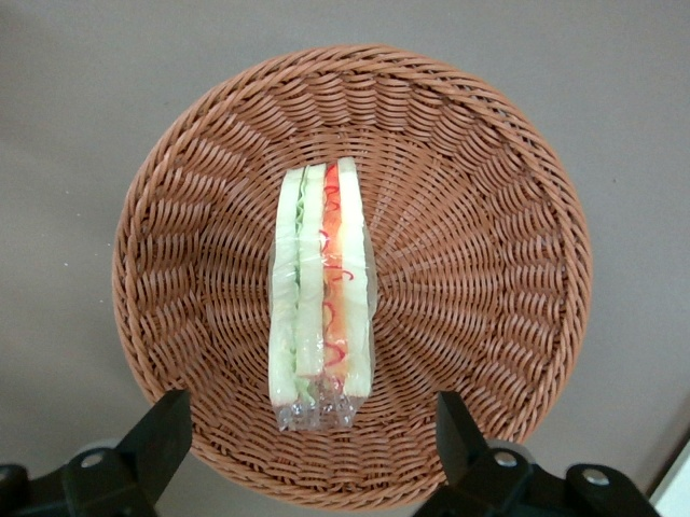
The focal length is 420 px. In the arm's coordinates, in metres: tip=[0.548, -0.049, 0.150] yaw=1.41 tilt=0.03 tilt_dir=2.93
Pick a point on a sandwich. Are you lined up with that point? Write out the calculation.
Sandwich: at (321, 292)
Spot straight below the gripper: (320, 372)
Offset right in the picture ≈ 0.000 m
Offset up in the picture ≈ 0.031 m
Picture right, in the arm's axes = (cos(yaw), sin(yaw)) = (cos(1.41), sin(1.41)) = (0.160, 0.987)
Picture up, in the arm's axes = (-sin(yaw), cos(yaw)) = (-0.987, 0.160)
Move = offset right × picture right + offset up × picture up = 0.000 × (0.160, 0.987) + 0.031 × (-0.987, 0.160) = (-0.031, 0.005) m
New position = tip + move = (0.548, -0.049) + (-0.031, 0.005) = (0.517, -0.044) m
Length of the move = √((-0.031)² + 0.005²) = 0.031 m
Lined up (within 0.02 m)? 0.031 ≥ 0.02, so no
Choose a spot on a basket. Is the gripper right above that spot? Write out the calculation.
Basket: at (506, 248)
Spot straight below the gripper: (320, 372)
Offset right in the picture ≈ 0.123 m
Offset up in the picture ≈ 0.044 m
Picture right, in the arm's axes = (cos(yaw), sin(yaw)) = (cos(1.41), sin(1.41)) = (0.160, 0.987)
Picture up, in the arm's axes = (-sin(yaw), cos(yaw)) = (-0.987, 0.160)
Move = offset right × picture right + offset up × picture up = 0.123 × (0.160, 0.987) + 0.044 × (-0.987, 0.160) = (-0.024, 0.128) m
New position = tip + move = (0.548, -0.049) + (-0.024, 0.128) = (0.524, 0.079) m
Length of the move = √((-0.024)² + 0.128²) = 0.130 m
Lined up (within 0.02 m)? 0.130 ≥ 0.02, so no
